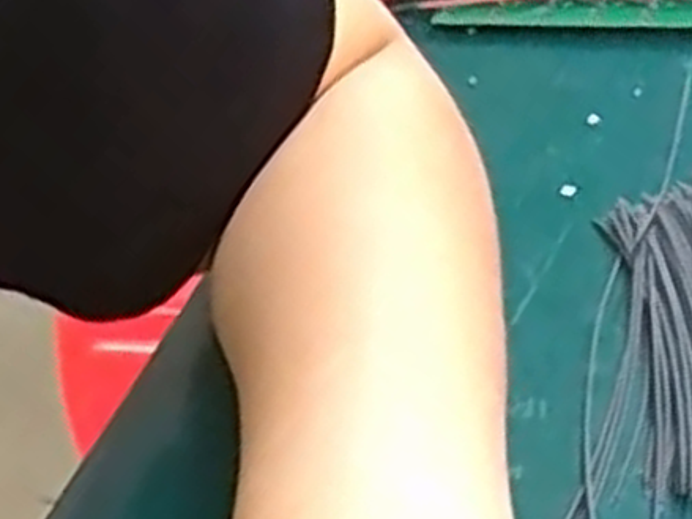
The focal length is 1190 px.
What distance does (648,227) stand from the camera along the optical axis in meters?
0.355

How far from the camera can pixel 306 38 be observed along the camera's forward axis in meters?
0.291

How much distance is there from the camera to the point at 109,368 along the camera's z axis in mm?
871

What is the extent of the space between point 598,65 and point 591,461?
0.196m

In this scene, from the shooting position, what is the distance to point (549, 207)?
0.384m

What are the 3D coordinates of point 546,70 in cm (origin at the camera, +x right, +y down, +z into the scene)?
(7.4, -7.0, 44.4)

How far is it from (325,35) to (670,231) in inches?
4.83

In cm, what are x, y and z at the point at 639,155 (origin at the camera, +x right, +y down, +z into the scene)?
(9.8, -3.5, 39.6)

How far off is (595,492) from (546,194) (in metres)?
0.129

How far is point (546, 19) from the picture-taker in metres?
0.465

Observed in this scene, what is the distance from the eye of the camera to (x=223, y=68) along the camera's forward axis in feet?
0.881

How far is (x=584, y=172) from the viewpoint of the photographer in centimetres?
39.1

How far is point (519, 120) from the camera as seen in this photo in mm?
420

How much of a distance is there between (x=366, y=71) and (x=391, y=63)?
0.014 metres

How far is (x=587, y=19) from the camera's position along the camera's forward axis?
18.14 inches

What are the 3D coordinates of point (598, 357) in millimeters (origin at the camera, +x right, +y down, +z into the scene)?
(69, 27, 322)
